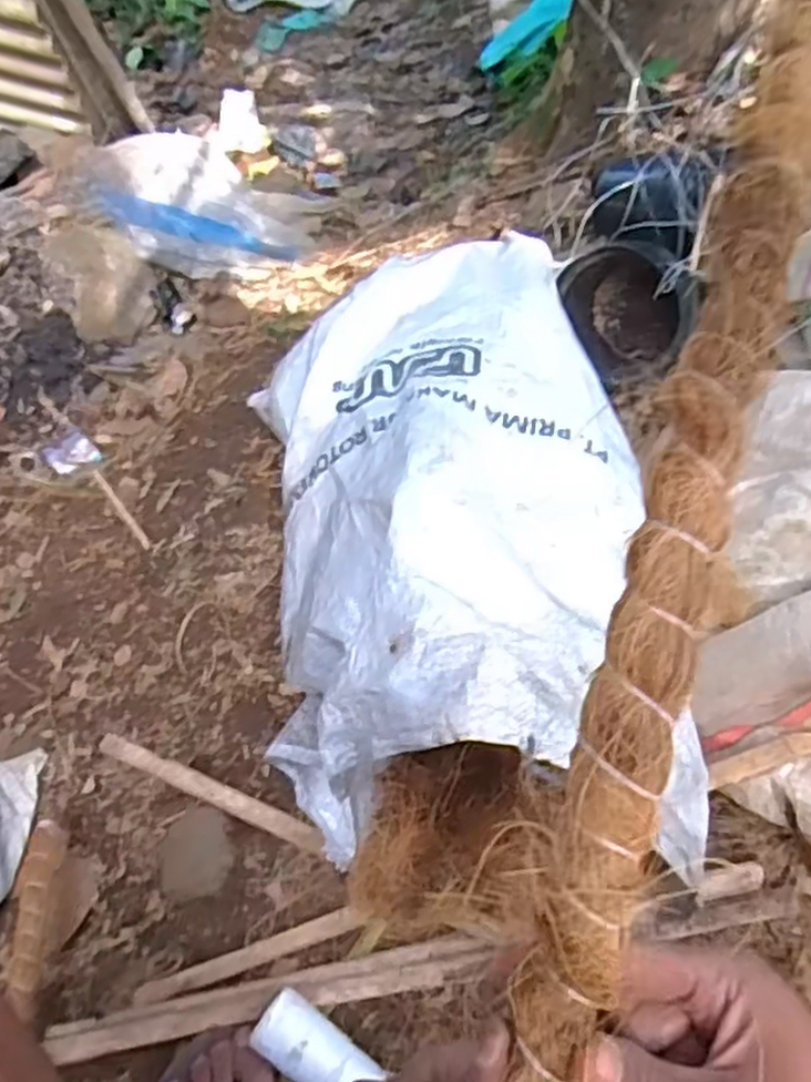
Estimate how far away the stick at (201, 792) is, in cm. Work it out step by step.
Edges: (101, 739), (324, 845)
Physical size ≈ 25.6 cm
Apparent size = sqrt((324 - 101)^2 + (845 - 739)^2) = 247 px
Focal length ≈ 820 px
Distance = focal length * physical size / apparent size = 820 * 25.6 / 247 = 85.0 cm
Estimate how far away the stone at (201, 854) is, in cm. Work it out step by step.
Edges: (194, 806), (194, 900)
Physical size ≈ 9.3 cm
Apparent size = 900 - 806 = 94 px
Distance = focal length * physical size / apparent size = 820 * 9.3 / 94 = 81.1 cm
